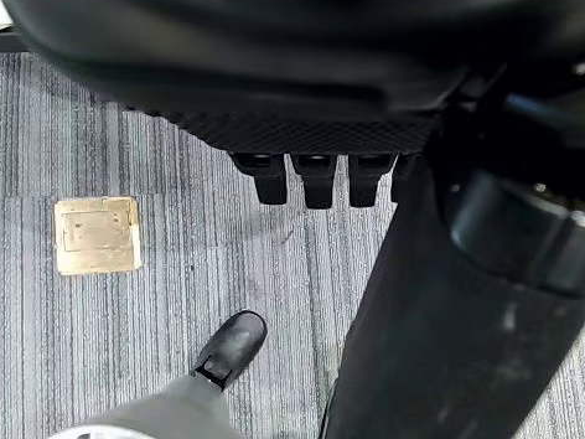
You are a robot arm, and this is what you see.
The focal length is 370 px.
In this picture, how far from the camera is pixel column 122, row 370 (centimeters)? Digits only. 60.7
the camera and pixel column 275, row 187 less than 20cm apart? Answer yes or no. yes
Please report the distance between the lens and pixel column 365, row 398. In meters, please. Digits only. 0.059
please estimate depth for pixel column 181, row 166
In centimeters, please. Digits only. 66.8
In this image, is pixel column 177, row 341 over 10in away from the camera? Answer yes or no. yes
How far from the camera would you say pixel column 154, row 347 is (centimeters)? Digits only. 61.1
